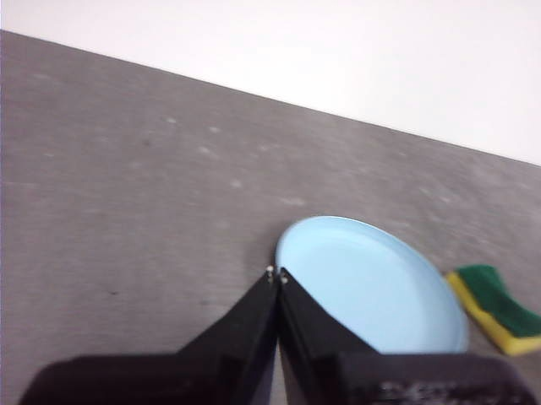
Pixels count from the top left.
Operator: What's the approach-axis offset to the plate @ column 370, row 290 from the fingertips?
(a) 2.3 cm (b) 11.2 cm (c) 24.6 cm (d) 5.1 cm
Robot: c
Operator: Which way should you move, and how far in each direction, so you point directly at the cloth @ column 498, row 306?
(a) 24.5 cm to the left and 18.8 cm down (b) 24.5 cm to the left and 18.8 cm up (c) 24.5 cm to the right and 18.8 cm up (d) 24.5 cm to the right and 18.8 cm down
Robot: d
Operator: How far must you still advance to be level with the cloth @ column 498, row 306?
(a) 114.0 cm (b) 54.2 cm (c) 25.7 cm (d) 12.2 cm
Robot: c
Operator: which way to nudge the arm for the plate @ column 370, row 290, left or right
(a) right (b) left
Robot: a
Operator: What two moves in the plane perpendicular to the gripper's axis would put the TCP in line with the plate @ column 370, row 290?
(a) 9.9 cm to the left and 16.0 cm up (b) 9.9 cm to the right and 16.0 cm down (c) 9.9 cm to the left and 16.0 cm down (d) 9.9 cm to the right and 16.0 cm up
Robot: b
